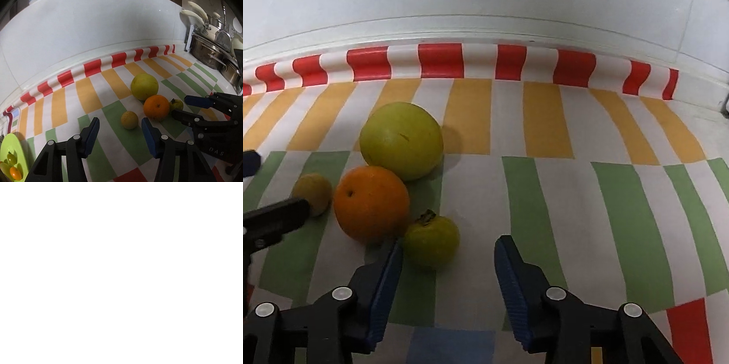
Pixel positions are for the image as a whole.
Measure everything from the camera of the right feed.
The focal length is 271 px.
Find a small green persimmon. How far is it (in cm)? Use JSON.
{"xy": [432, 239], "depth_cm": 11.9}
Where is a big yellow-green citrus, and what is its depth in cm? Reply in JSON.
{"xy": [401, 140], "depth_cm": 14.5}
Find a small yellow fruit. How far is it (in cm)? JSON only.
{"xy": [312, 194], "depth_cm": 14.5}
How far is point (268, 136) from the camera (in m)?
0.217
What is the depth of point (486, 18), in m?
0.232
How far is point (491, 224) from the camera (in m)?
0.149
